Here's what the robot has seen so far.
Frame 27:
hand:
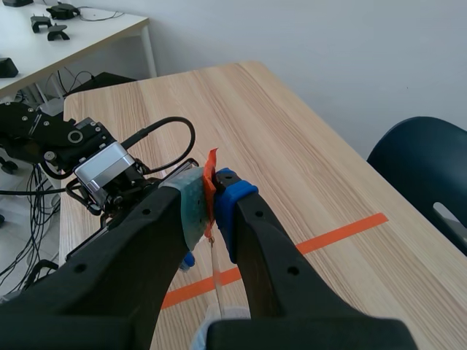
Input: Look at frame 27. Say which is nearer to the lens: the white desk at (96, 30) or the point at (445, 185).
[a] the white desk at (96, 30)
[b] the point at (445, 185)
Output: [b] the point at (445, 185)
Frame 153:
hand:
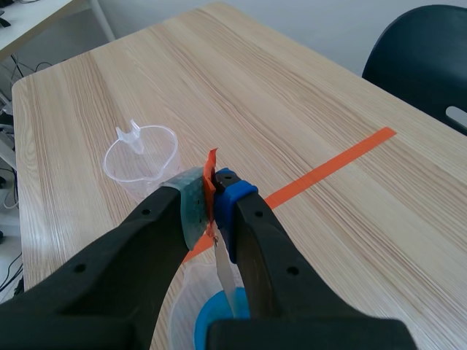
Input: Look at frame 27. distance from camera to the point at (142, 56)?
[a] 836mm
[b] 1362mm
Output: [b] 1362mm
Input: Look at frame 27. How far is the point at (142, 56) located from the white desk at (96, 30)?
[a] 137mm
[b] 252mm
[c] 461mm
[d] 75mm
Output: [b] 252mm
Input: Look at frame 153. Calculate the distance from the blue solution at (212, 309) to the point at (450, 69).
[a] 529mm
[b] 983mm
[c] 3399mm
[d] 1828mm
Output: [a] 529mm
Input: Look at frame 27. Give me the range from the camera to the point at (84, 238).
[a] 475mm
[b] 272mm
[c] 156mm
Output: [a] 475mm
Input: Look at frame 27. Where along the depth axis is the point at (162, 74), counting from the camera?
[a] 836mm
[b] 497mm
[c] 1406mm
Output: [c] 1406mm
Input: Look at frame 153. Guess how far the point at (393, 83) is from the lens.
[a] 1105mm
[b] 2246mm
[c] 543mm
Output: [c] 543mm
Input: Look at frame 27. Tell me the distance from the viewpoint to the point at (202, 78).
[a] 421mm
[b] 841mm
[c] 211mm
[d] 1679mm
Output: [b] 841mm
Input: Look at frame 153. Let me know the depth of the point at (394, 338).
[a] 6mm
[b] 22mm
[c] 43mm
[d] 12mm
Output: [c] 43mm
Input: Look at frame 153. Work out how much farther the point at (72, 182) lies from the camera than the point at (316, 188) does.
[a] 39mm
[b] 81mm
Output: [b] 81mm
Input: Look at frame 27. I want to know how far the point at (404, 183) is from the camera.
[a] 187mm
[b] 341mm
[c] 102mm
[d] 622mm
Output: [d] 622mm
